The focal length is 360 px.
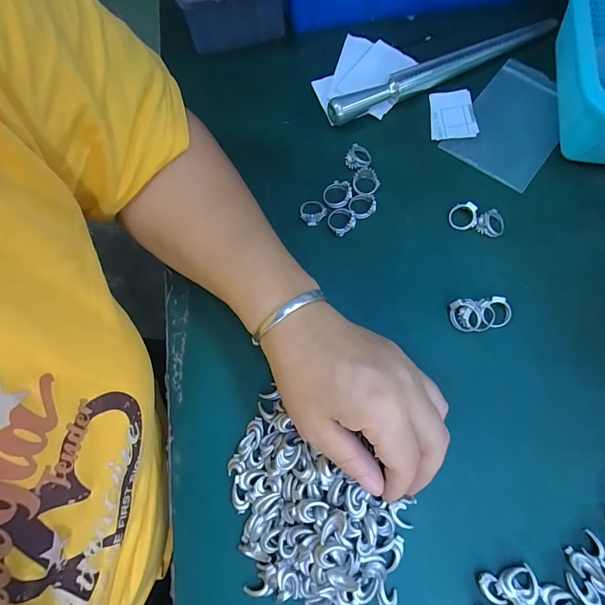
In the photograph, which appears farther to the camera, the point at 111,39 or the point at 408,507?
the point at 408,507

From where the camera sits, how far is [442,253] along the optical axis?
0.28 m

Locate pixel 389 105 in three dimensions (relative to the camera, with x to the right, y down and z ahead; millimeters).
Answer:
(79, -178, 326)

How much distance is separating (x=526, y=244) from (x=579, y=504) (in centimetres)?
18.1

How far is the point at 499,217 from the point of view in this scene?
0.29 m

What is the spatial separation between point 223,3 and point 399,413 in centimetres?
39.2

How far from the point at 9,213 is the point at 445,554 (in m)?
0.29

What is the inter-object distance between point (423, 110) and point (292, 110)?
0.409 feet

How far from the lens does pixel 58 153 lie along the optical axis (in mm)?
175

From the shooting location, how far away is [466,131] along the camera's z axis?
12.24 inches

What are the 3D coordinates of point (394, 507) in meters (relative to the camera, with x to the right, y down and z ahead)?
(0.058, 0.130, 0.230)

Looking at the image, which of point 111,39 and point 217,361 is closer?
point 111,39

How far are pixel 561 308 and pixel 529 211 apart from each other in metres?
0.08

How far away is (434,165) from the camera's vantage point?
308 mm

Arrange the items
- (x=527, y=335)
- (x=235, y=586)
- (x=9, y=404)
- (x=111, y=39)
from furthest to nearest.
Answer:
(x=527, y=335) > (x=235, y=586) > (x=111, y=39) > (x=9, y=404)

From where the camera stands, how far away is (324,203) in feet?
0.99

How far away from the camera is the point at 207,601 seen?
0.22 metres

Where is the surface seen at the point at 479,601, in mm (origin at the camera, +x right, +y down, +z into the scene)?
(105, 177, 215)

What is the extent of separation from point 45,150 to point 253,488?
0.716 feet

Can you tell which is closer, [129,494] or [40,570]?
[40,570]

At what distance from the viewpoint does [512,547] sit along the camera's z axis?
22.4 cm

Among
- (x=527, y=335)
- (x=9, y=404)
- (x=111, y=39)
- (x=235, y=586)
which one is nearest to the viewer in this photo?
(x=9, y=404)

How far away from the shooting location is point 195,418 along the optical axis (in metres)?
0.26
